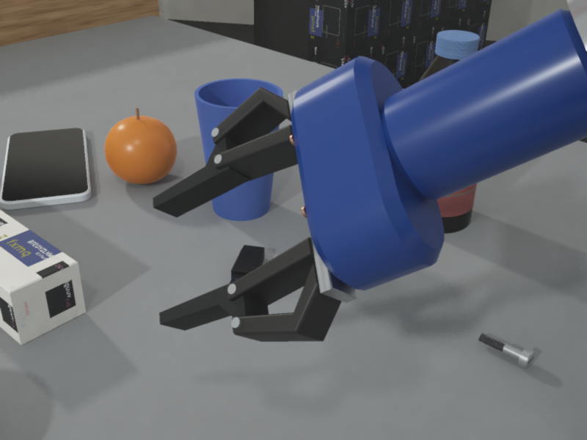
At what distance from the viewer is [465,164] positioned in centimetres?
25.4

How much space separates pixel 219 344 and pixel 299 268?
0.164 m

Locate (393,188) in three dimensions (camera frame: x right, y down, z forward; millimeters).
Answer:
(36, -12, 255)

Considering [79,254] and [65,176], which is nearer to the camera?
[79,254]

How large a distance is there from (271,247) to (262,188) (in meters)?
0.052

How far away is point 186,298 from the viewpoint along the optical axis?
47.4cm

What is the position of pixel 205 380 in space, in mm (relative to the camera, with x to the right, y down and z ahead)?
(-51, 93, 406)

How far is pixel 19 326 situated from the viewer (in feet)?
1.388

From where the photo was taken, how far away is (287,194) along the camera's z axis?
23.90 inches

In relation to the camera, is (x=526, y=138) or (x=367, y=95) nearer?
(x=526, y=138)

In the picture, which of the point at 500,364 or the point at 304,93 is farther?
the point at 500,364

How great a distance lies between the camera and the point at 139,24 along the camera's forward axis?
3.562ft

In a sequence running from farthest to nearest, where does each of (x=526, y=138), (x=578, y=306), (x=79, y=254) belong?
1. (x=79, y=254)
2. (x=578, y=306)
3. (x=526, y=138)

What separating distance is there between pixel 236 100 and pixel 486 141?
350 millimetres

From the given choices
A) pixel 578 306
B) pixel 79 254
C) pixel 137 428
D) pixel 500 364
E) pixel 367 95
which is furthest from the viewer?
pixel 79 254

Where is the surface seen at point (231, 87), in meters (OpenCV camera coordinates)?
(-0.050, -0.106, 0.565)

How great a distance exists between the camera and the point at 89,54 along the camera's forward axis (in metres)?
0.947

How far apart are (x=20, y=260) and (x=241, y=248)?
15.1 centimetres

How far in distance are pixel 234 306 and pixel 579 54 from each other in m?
0.165

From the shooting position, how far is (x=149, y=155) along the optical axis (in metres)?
0.586

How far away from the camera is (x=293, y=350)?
0.431m

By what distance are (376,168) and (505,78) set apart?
0.054 m

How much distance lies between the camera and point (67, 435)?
0.368 metres
